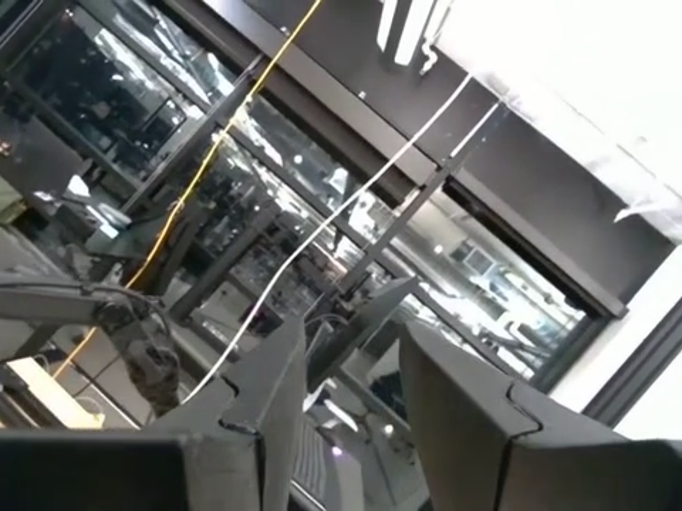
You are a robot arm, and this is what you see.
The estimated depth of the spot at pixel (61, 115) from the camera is 3.39 metres.
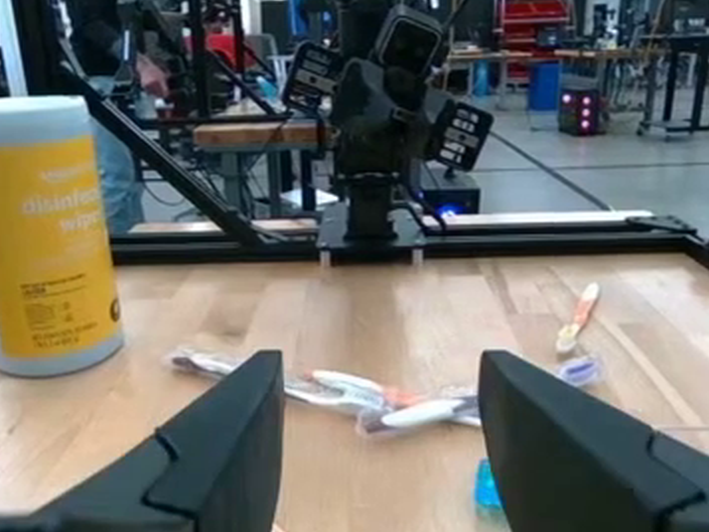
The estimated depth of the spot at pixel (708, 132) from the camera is 5.63 metres.
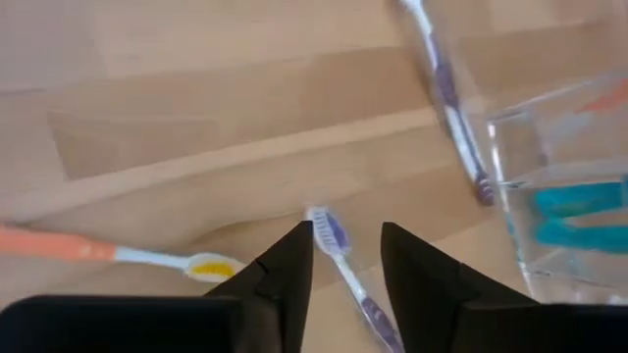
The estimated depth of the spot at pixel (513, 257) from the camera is 0.24 metres.
